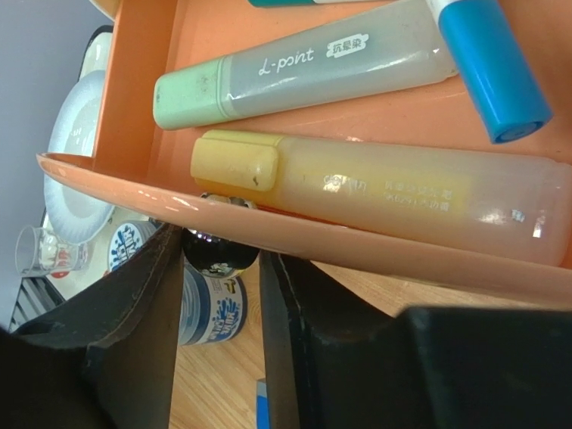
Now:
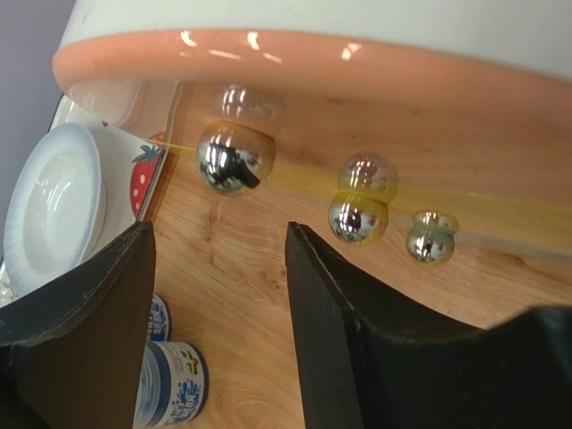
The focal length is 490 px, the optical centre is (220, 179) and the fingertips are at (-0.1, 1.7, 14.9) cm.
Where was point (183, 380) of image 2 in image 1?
[222, 298]
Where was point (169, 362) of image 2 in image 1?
[206, 281]
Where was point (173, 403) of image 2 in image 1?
[214, 319]
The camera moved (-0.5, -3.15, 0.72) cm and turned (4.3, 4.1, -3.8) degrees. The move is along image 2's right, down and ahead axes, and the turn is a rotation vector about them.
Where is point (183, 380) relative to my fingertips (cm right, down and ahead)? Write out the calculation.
Match in image 1: (222, 298)
Lens distortion: small
Corrected for the turn = (222, 298) rotated by (-4.3, -4.1, 3.8) degrees = (177, 337)
Disparity in y = 337 - 380 = -43 px
Pixels from centre = 337 - 179 = 158 px
Depth = (focal length * move down - pixels from centre * move ahead) / disparity = (490 * (-3.15) - 158 * 0.72) / (-43) = (-1543.5 - 113.76) / (-43) = -1657.26 / (-43) = 38.5 cm
Right of the camera = (x - centre x) * depth / focal length = (183 - 220) * 38.5 / 490 = -2.9 cm
Down from the camera = (y - centre y) * depth / focal length = (380 - 179) * 38.5 / 490 = 15.8 cm
Offset = (right, down, depth) - fingertips = (-2.9, 15.8, 38.5) - (-0.1, 1.7, 14.9) = (-2.8, 14.1, 23.6) cm
Between the fingers? no
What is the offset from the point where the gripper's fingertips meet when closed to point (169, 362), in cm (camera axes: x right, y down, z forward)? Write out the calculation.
Match in image 1: (206, 281)
Lens distortion: small
Corrected for the turn = (206, 281) rotated by (-4.3, -4.1, 3.8) degrees = (162, 318)
Disparity in y = 318 - 362 = -44 px
Pixels from centre = 318 - 179 = 139 px
Depth = (focal length * move down - pixels from centre * move ahead) / disparity = (490 * (-3.15) - 139 * 0.72) / (-44) = (-1543.5 - 100.08) / (-44) = -1643.58 / (-44) = 37.4 cm
Right of the camera = (x - centre x) * depth / focal length = (169 - 220) * 37.4 / 490 = -3.9 cm
Down from the camera = (y - centre y) * depth / focal length = (362 - 179) * 37.4 / 490 = 14.0 cm
Offset = (right, down, depth) - fingertips = (-3.9, 14.0, 37.4) - (-0.1, 1.7, 14.9) = (-3.8, 12.3, 22.5) cm
Between the fingers? no
